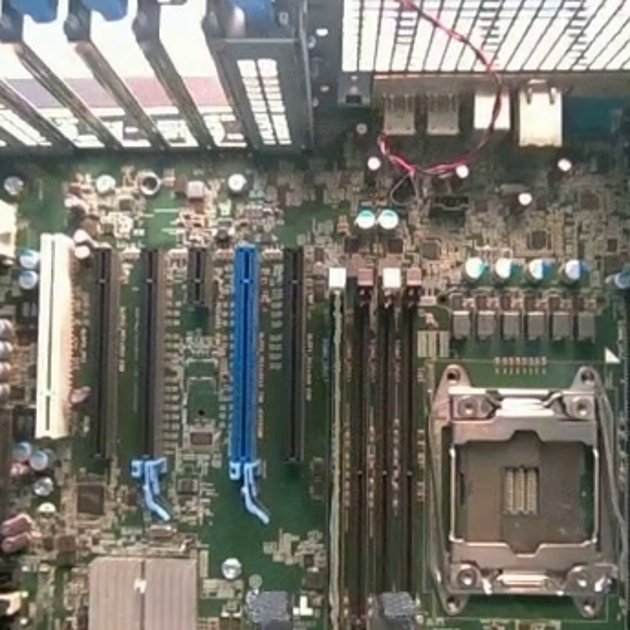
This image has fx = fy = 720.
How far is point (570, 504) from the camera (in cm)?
29.9
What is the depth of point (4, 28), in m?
0.210
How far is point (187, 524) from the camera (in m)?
0.309
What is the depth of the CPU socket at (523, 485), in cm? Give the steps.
True size ≈ 8.4 cm
Edge pixels: (521, 594), (526, 389)
Size in the image = sqrt((526 - 521)^2 + (594 - 389)^2) = 205 px
Depth = focal length * true size / size in the image = 720 * 8.4 / 205 = 29.5 cm
